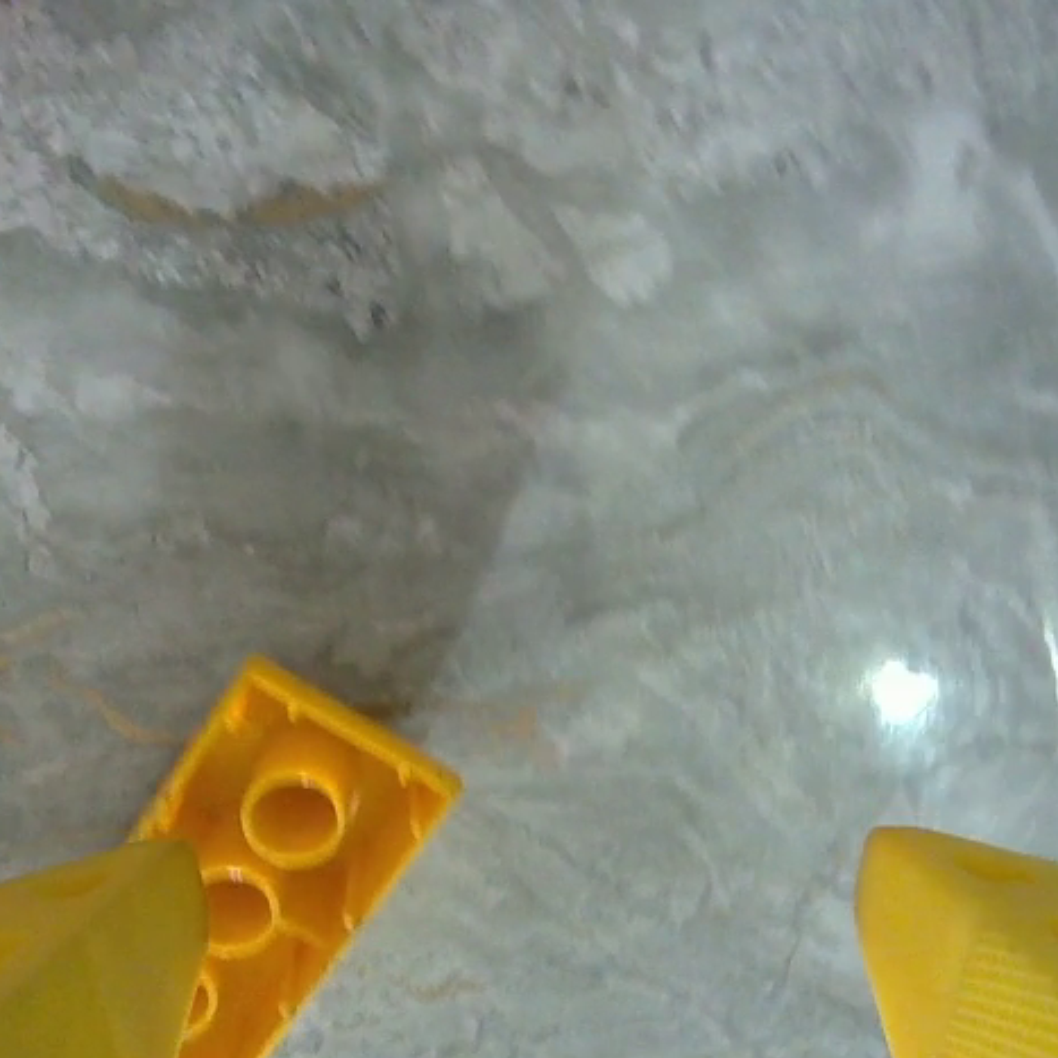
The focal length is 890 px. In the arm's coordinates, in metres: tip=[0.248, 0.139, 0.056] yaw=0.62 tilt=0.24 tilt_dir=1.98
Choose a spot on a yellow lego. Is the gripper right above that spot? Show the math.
Yellow lego: pixel (304, 805)
Spot straight below the gripper: (513, 718)
Error right in the picture ≈ -0.028 m
Error up in the picture ≈ -0.003 m
Picture right, in the arm's axes = (cos(yaw), sin(yaw)) = (cos(0.62), sin(0.62)) = (0.814, 0.581)
Picture up, in the arm's axes = (-sin(yaw), cos(yaw)) = (-0.581, 0.814)
Move = error right * picture right + error up * picture up = -0.028 * (0.814, 0.581) + (-0.003) * (-0.581, 0.814) = (-0.021, -0.019) m
Goal = tip + move = (0.248, 0.139) + (-0.021, -0.019) = (0.227, 0.120) m
Distance to move = sqrt((-0.021)^2 + (-0.019)^2) = 0.028 m
Lined up (within 0.02 m)? 0.028 >= 0.02, so no
